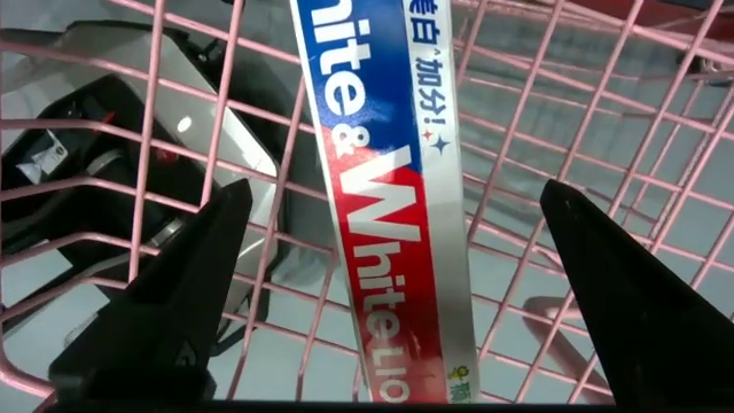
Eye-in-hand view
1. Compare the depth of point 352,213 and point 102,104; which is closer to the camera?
Looks like point 352,213.
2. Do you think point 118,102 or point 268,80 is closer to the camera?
Closer: point 118,102
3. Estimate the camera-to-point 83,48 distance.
50.1 centimetres or so.
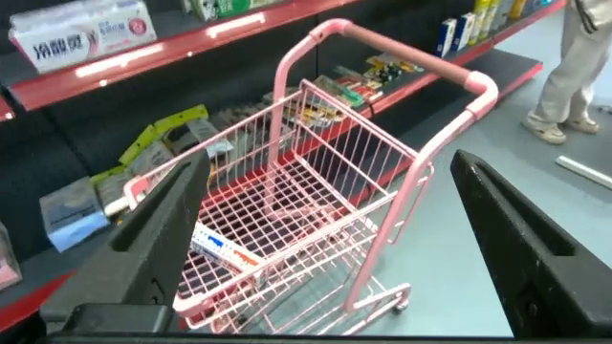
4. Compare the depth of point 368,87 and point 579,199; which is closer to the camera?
Looks like point 368,87.
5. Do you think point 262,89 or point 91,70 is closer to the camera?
Closer: point 91,70
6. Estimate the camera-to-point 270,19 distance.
67.0 centimetres or so.
